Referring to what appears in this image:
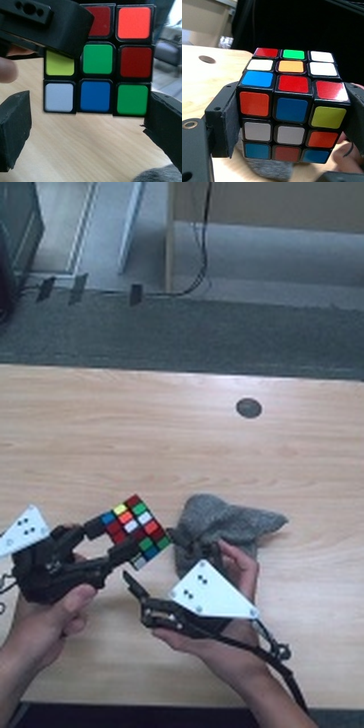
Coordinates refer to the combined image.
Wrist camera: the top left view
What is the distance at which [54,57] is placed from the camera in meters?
0.07

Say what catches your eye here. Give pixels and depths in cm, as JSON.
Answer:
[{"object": "cube", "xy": [98, 60], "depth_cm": 8.7}]

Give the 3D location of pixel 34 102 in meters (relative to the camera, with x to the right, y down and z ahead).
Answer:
(-0.109, 0.023, 0.307)

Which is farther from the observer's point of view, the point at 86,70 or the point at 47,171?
the point at 47,171

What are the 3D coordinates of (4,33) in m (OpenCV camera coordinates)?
(-0.063, -0.042, 0.113)

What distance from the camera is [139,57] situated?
0.264ft

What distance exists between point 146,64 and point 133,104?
1.07 inches

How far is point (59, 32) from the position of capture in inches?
2.37

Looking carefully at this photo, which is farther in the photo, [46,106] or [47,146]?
[47,146]

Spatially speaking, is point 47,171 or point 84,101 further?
point 47,171

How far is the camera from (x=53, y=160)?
211 millimetres

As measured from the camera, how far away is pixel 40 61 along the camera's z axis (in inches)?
19.51

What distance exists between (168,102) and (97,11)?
65 millimetres

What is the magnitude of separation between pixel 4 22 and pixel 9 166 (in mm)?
70

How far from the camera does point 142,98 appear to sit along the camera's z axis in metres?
0.10

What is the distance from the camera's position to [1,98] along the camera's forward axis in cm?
29.1

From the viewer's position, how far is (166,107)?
0.322 ft
